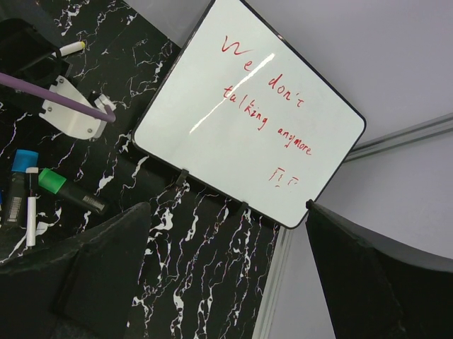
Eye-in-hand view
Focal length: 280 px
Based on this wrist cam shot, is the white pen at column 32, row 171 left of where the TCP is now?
Yes.

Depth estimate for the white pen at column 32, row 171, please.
Looks like 37.9 cm.

